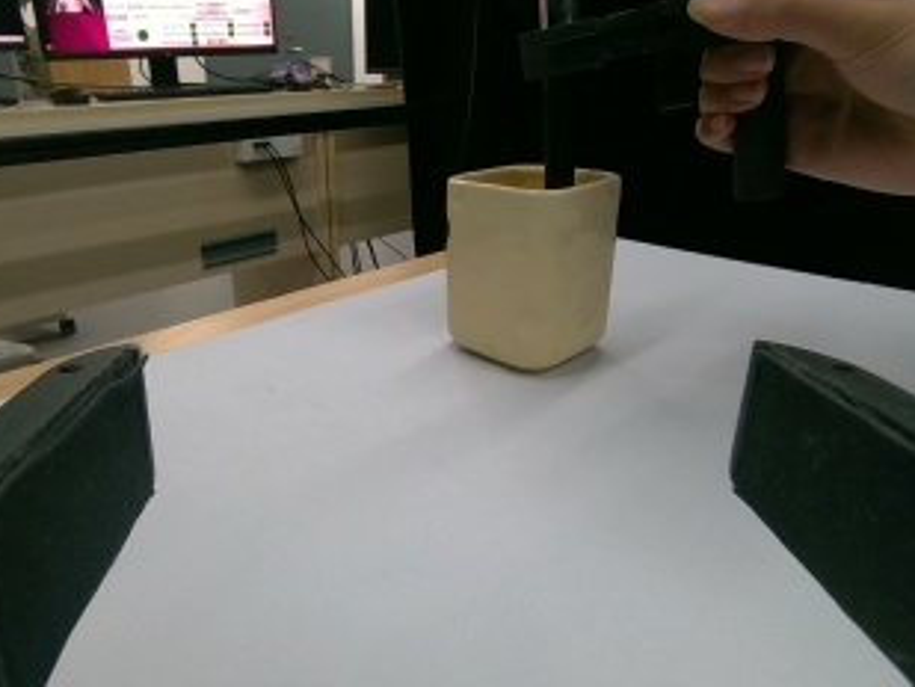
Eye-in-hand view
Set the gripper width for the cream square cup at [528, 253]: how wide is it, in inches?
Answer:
3.8 inches
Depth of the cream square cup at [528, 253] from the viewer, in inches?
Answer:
13.8 inches
